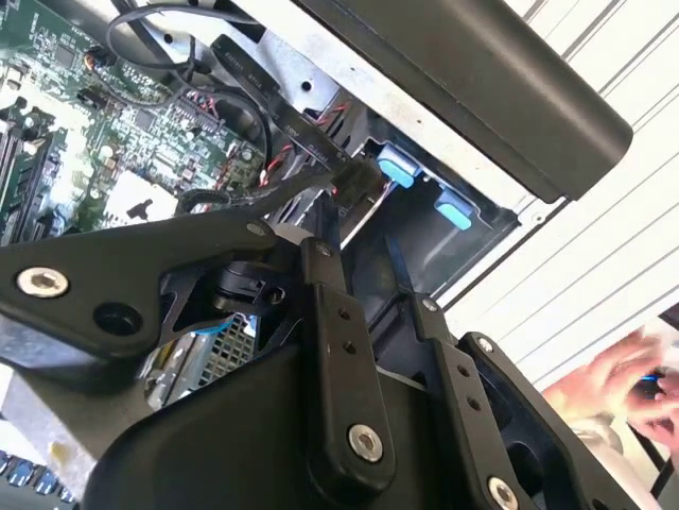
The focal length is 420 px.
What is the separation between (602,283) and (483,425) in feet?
1.178

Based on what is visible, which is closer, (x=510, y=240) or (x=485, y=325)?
(x=510, y=240)

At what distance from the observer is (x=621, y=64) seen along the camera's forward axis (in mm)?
277

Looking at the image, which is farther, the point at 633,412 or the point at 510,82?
the point at 633,412

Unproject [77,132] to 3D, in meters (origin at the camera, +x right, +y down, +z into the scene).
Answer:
(-0.190, -0.088, 0.304)

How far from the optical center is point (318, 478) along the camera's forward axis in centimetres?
6.3

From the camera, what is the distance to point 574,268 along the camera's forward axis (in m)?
0.366

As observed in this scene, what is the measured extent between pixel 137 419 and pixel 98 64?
0.279 metres

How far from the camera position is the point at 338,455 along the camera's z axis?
0.061 metres

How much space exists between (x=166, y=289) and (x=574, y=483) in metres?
0.088

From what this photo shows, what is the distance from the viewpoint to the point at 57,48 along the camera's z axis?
276mm

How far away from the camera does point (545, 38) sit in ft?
0.890

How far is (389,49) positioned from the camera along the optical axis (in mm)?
131

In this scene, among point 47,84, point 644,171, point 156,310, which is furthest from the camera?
point 644,171

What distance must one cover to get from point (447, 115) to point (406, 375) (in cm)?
8.7

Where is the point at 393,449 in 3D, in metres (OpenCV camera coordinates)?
(0.009, 0.032, 0.067)

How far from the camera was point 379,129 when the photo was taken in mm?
167

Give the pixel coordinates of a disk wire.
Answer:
(355,179)
